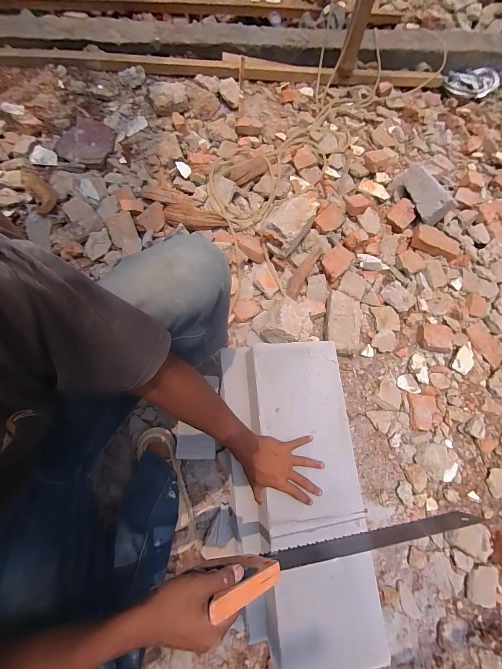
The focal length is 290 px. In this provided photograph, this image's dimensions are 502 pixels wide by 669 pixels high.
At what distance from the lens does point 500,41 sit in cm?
139.5

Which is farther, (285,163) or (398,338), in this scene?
(285,163)

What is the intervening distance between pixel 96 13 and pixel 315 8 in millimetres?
982

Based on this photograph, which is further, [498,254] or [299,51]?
[299,51]

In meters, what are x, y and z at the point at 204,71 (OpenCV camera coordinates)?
(-0.191, -1.083, 1.201)

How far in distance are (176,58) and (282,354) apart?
134.0 cm

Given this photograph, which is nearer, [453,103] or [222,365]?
[222,365]

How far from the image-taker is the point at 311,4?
1.40m

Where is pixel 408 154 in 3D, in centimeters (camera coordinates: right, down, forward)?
(64.1, -73.0, 118.4)

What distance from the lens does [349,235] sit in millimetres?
1018

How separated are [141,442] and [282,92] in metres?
1.45

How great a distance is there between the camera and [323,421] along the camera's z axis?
62.4cm

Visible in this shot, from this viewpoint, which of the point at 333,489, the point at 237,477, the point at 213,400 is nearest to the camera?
the point at 213,400

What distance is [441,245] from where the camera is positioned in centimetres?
104.6

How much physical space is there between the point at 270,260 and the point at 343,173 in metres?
0.49

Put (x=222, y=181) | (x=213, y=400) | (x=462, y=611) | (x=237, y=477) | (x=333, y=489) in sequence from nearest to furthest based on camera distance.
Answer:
(x=213, y=400) → (x=333, y=489) → (x=237, y=477) → (x=462, y=611) → (x=222, y=181)

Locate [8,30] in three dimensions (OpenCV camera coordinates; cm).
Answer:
(-90.5, -113.2, 108.7)

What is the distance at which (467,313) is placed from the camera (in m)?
0.99

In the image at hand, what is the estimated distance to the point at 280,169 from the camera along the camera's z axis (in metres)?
1.10

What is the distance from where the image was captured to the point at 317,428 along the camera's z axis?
617mm

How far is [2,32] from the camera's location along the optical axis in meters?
1.08

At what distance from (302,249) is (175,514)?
84.3cm

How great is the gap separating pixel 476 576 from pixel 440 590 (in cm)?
11.9
